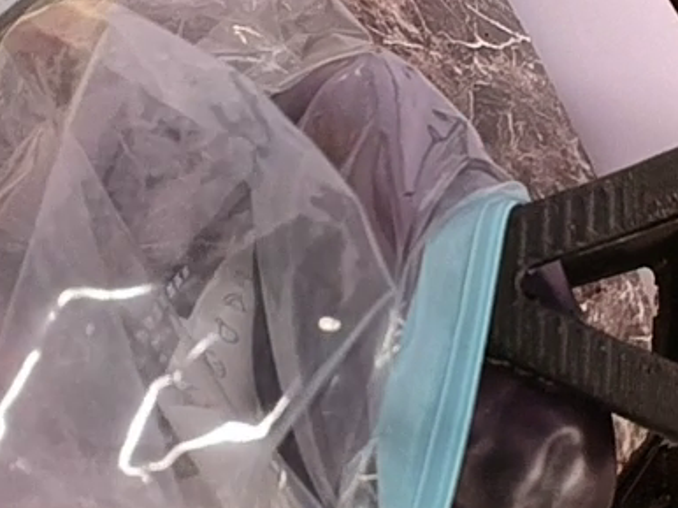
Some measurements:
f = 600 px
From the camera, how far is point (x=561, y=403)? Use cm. 8.8
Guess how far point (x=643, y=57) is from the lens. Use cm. 59.2
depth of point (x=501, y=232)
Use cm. 9.1
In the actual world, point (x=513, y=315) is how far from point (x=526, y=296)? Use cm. 0.4
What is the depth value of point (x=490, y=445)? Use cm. 8.5
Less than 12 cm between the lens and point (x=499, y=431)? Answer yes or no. yes
